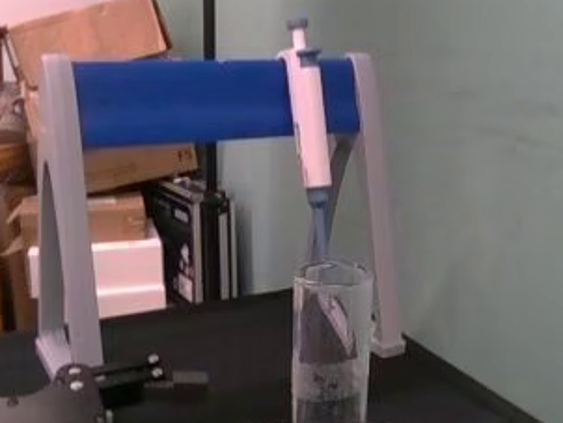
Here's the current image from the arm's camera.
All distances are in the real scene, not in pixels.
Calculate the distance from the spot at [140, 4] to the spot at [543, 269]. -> 120.9 centimeters
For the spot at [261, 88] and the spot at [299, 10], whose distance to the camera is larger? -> The spot at [299, 10]
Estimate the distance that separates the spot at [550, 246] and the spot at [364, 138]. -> 37.3 centimeters
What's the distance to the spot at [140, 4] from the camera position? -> 176.0 centimeters
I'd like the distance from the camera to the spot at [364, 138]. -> 68.0 centimeters
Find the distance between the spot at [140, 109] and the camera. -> 58.0 centimeters
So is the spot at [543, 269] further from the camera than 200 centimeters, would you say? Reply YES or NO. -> NO
